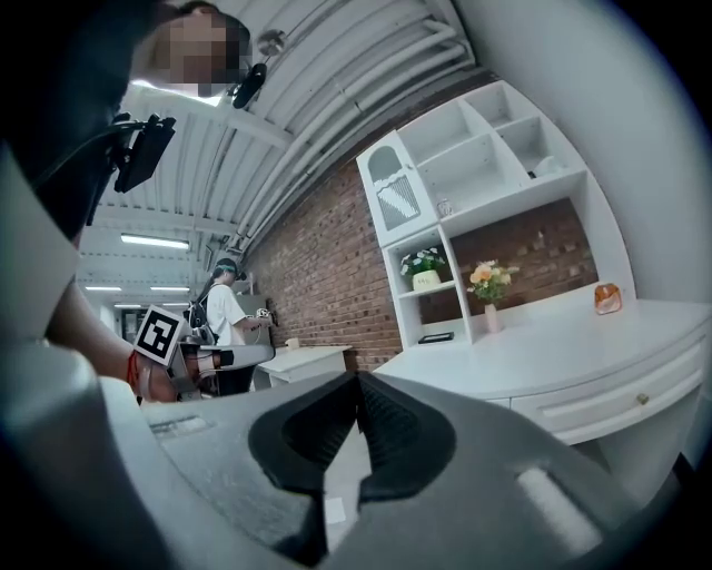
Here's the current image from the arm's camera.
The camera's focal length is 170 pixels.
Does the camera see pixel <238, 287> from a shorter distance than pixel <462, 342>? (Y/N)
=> N
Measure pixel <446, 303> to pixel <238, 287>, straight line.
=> The estimated distance from pixel <238, 287> to pixel <446, 303> is 3042 mm.
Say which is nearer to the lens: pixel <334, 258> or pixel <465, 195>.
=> Looking at pixel <334, 258> and pixel <465, 195>, the camera sits closer to pixel <465, 195>.
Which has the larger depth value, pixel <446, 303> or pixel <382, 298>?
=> Looking at pixel <446, 303> and pixel <382, 298>, the one further back is pixel <382, 298>.
